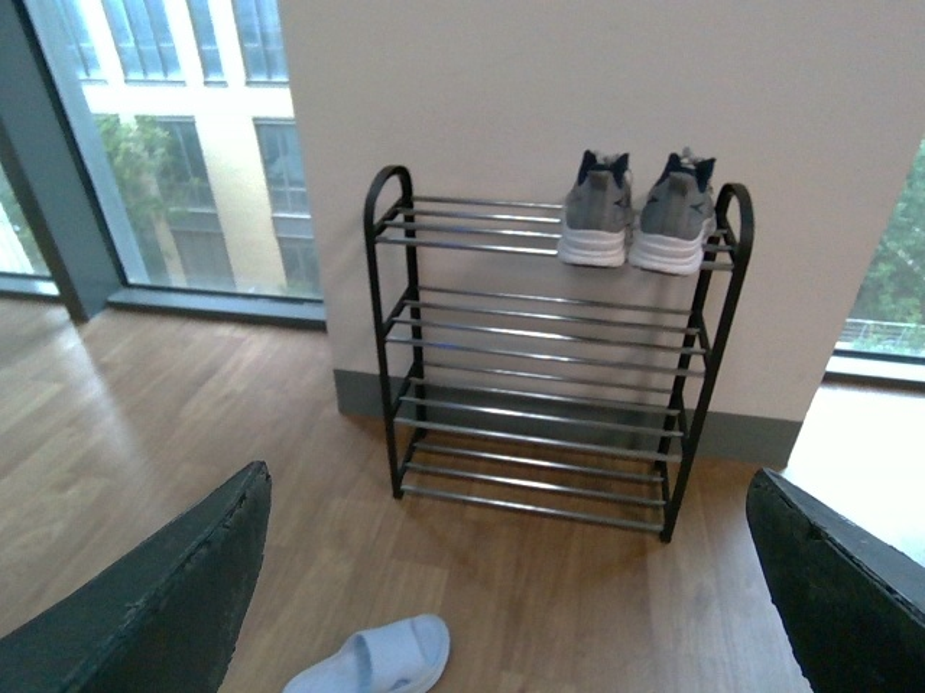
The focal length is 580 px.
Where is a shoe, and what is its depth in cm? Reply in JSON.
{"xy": [599, 210], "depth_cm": 66.4}
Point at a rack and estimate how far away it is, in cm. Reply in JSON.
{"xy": [541, 404], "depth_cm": 108.0}
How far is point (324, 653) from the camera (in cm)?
81.1
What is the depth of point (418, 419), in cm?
114.2
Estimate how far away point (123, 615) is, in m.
0.064
